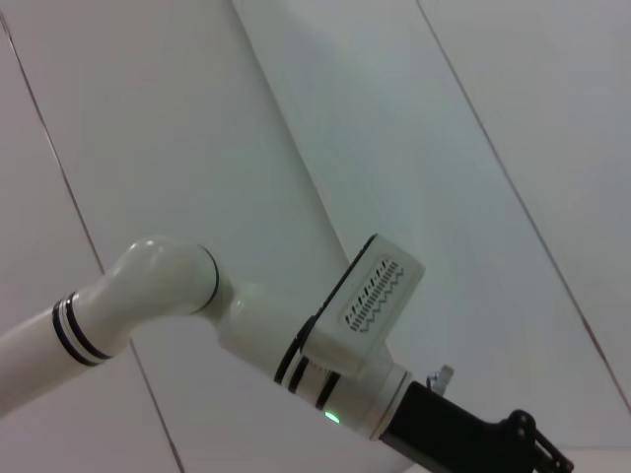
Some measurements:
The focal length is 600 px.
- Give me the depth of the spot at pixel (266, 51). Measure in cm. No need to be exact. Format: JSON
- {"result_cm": 107}
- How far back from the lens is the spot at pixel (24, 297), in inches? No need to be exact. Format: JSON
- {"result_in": 32}
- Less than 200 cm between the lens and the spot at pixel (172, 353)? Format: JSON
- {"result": true}
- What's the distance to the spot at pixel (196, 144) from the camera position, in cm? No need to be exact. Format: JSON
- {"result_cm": 99}
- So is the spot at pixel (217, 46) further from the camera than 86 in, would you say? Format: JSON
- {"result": false}
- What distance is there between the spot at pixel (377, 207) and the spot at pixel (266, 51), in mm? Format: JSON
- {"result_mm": 359}
